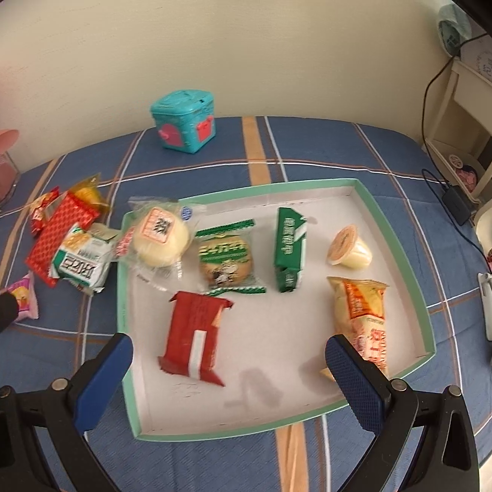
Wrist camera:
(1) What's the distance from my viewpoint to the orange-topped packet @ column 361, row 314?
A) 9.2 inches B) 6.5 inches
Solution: B) 6.5 inches
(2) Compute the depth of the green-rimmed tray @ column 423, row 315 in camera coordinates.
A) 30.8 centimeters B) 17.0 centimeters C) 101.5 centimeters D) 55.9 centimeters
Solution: B) 17.0 centimeters
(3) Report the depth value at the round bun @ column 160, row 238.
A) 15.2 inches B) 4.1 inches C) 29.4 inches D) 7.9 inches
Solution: D) 7.9 inches
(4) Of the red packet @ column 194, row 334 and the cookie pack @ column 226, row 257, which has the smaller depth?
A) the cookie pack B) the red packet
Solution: B) the red packet
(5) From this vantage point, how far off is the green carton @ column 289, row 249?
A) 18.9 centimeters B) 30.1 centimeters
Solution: A) 18.9 centimeters
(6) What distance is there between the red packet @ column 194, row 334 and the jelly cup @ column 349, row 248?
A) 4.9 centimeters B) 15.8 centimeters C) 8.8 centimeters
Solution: B) 15.8 centimeters
